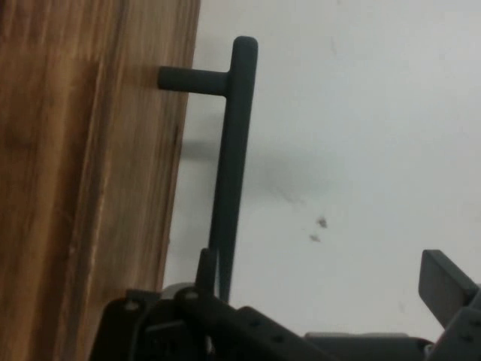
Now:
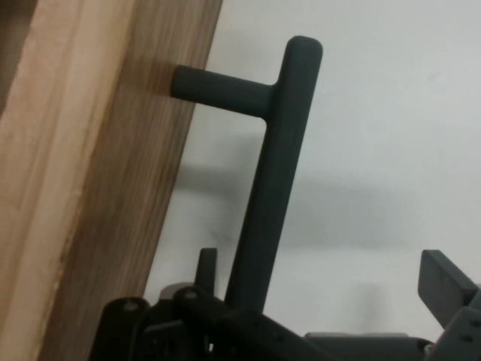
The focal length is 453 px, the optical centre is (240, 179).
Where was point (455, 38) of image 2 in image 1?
[460, 21]
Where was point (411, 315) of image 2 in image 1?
[451, 239]
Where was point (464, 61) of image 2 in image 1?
[469, 38]
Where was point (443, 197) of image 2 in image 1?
[465, 146]
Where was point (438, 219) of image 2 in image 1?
[463, 163]
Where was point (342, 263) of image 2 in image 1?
[392, 206]
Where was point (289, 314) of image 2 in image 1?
[355, 250]
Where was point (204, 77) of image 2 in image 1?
moved
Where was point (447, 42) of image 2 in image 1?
[454, 24]
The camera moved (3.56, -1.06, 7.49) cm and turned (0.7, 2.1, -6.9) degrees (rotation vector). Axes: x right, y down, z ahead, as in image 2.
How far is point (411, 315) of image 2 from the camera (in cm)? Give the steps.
Same point in image 1: (451, 239)
Lens distortion: small
With the camera's turn undone = (451, 239) rotated by (-0.7, -2.1, 6.9) degrees = (423, 267)
Shift in y = 267 - 315 = -48 px
Pixels from centre = 267 - 179 = 88 px
Depth = (focal length · move down - pixels from centre · move ahead) / shift = (453 · (-1.06) - 88 · 7.49) / (-48) = (-480.18 - 659.12) / (-48) = -1139.3 / (-48) = 23.7 cm
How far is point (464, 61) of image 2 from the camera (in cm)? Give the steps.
Same point in image 1: (469, 38)
Lens distortion: small
With the camera's turn undone = (469, 38) rotated by (-0.7, -2.1, 6.9) degrees = (462, 73)
Shift in y = 73 - 61 = 12 px
Pixels from centre = 73 - 179 = -106 px
Depth = (focal length · move down - pixels from centre · move ahead) / shift = (453 · (-1.06) - (-106) · 7.49) / 12 = (-480.18 - (-793.94)) / 12 = 313.76 / 12 = 26.1 cm
